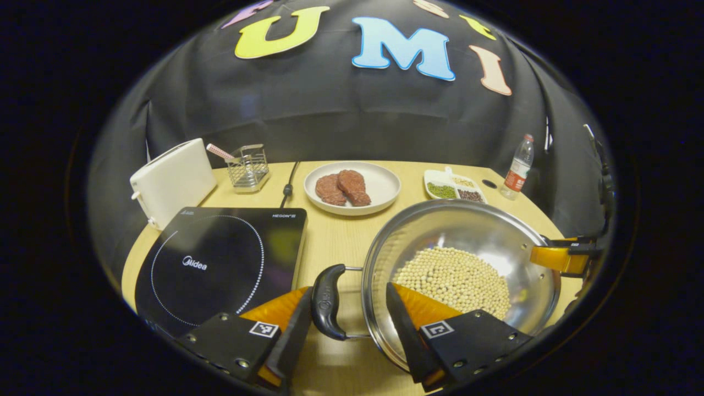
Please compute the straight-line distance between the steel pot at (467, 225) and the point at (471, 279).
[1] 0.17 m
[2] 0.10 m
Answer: 2
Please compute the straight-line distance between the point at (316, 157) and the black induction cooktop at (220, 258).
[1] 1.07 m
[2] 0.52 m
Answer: 2
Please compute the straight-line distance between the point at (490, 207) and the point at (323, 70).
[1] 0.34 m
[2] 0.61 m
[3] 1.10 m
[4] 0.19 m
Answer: 2
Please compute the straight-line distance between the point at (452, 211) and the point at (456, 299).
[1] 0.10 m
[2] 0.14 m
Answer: 2
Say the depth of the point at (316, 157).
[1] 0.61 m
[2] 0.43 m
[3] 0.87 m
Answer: 1
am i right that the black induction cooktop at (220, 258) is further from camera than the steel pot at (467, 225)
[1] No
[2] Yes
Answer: 1
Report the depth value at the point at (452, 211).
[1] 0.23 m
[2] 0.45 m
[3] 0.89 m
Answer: 1
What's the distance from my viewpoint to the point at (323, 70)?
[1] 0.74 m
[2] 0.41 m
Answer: 2
